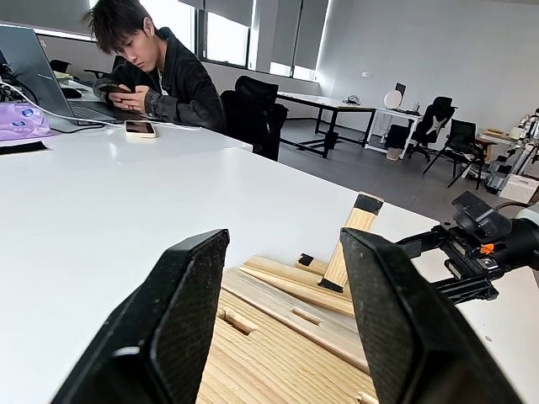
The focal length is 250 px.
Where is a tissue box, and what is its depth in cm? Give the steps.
Position in the image: (23, 121)
Opposite edges: (26, 103), (26, 138)
Size in pixels = 138 − 103 = 35 px
Actual size ≈ 8.0 cm
Distance = focal length × actual size ÷ size in pixels = 250 × 8.0 ÷ 35 = 57.1 cm
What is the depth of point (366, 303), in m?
0.075
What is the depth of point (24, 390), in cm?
18.9
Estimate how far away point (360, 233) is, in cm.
8.9
